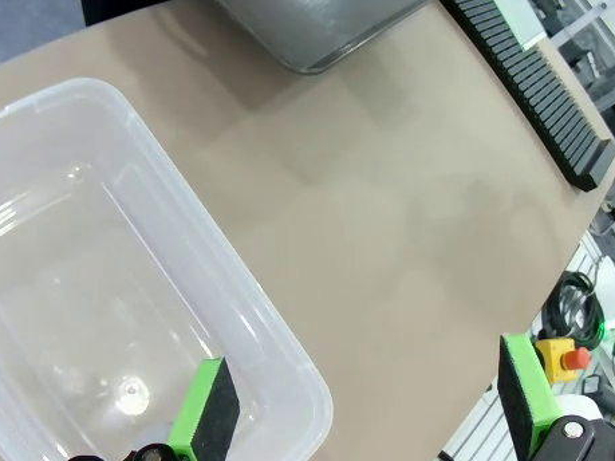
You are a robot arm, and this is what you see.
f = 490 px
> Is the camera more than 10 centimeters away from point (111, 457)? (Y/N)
Y
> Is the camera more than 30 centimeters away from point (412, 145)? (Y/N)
Y
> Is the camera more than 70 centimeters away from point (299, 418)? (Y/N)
N
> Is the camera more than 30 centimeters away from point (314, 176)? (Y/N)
Y
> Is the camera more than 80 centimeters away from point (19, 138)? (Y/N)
N
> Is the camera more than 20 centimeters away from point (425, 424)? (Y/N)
Y
